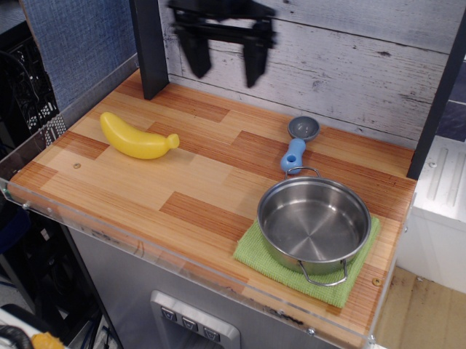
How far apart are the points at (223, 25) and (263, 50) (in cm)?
4.3
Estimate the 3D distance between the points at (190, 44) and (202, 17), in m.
0.028
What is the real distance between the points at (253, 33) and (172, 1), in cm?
8.3
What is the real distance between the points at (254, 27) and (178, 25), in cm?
7.2
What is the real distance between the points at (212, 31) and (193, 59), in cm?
3.4
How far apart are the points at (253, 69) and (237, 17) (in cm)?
4.6
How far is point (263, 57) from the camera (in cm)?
39.4
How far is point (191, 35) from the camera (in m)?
0.388
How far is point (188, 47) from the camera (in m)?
0.396
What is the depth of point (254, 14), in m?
0.352
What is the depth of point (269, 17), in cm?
34.6
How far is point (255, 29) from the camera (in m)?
0.360
